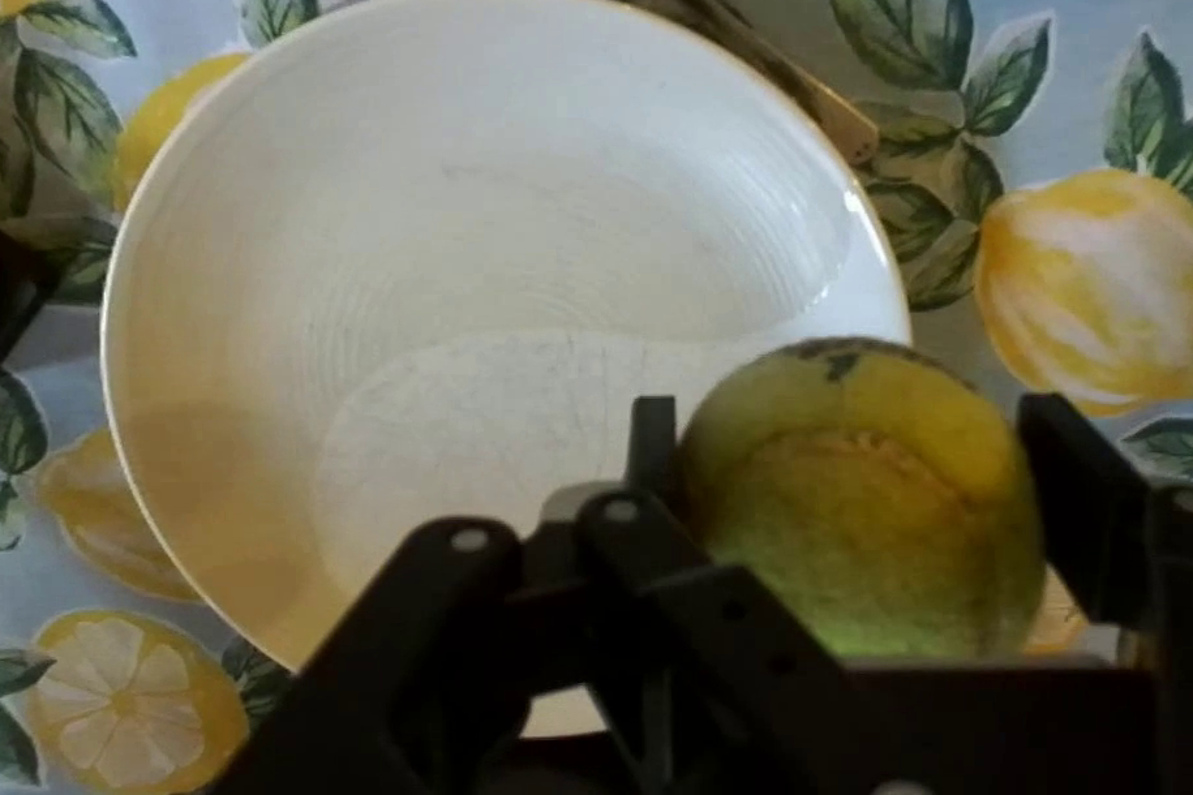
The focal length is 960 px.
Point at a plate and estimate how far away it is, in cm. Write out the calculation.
Position in the image: (494, 213)
Edge pixels: (118, 444), (778, 91)
Apparent size = √((778 - 118)² + (444 - 91)²) = 748 px
Actual size ≈ 19.4 cm
Distance = focal length × actual size / apparent size = 960 × 19.4 / 748 = 24.9 cm
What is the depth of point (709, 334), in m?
0.274
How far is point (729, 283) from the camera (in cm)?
26.7
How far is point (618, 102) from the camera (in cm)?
24.2
